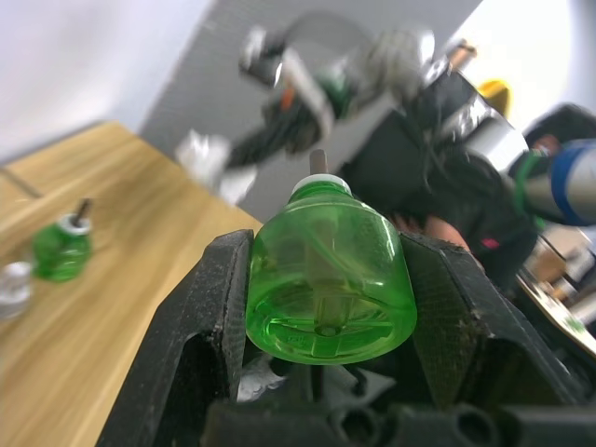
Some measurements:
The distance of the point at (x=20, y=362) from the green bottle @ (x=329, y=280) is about 30.3cm.
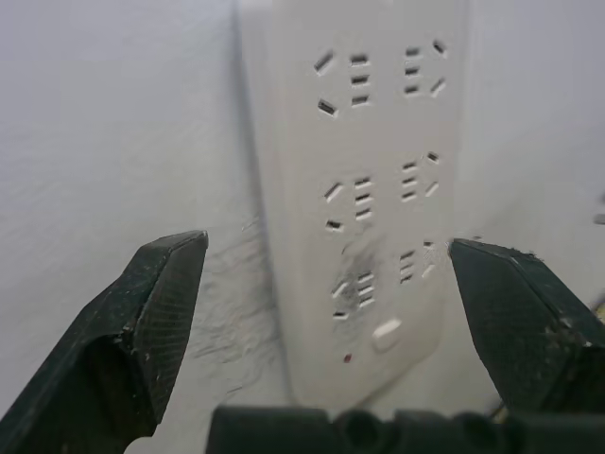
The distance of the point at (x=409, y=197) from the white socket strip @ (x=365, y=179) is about 2.7cm.
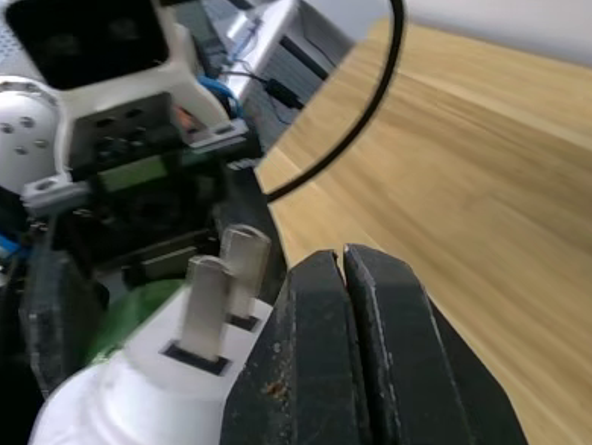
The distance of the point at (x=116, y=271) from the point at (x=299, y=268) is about 12.4cm.
